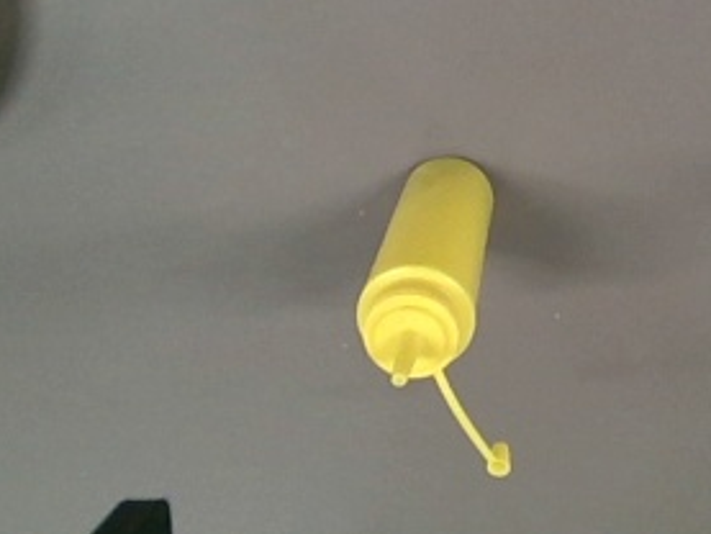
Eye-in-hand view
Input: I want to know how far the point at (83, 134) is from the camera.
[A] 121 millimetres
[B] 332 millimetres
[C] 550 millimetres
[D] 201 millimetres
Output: C
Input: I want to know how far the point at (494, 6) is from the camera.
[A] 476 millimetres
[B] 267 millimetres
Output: A
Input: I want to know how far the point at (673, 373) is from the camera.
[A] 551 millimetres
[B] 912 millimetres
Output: A
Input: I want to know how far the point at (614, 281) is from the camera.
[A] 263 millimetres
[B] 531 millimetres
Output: B
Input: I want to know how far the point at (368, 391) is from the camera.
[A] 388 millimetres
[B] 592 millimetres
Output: B
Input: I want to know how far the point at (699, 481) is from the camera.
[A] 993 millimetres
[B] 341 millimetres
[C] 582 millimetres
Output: C
